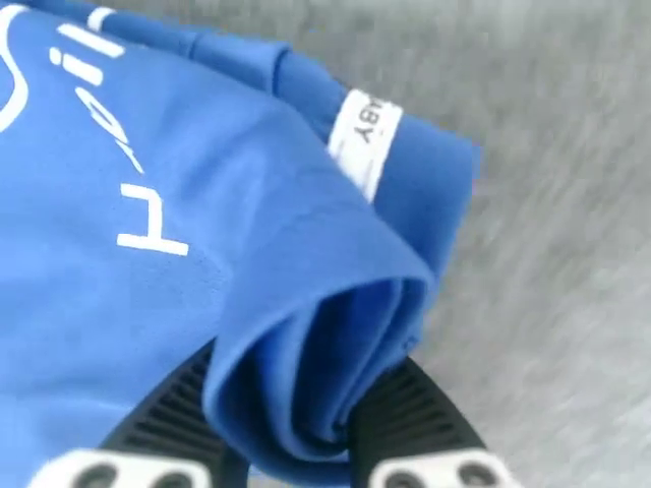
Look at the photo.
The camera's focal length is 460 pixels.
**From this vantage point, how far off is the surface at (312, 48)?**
Roughly 13.9 cm.

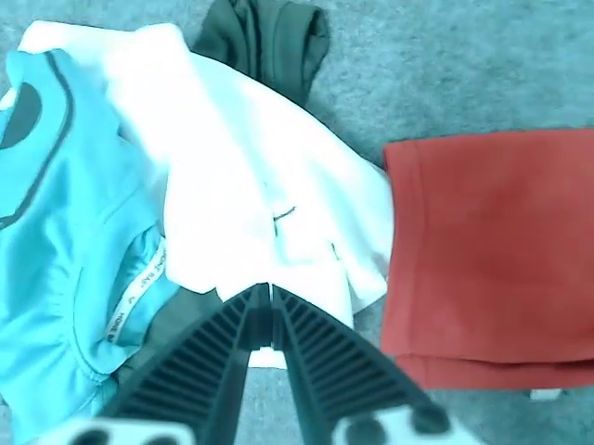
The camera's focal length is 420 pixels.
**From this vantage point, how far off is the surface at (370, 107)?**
Roughly 27.0 cm.

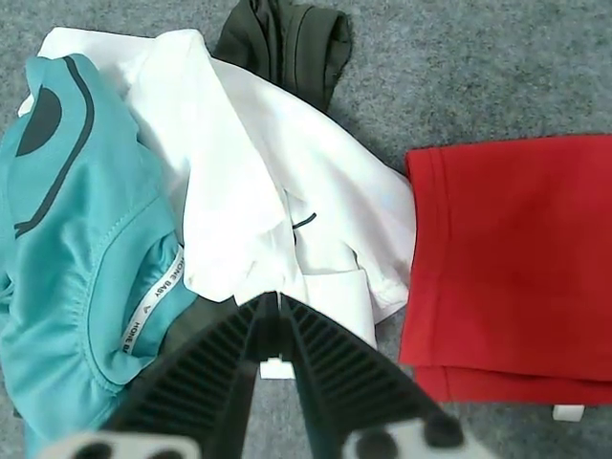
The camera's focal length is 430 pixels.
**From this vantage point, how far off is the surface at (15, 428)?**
Roughly 28.5 cm.

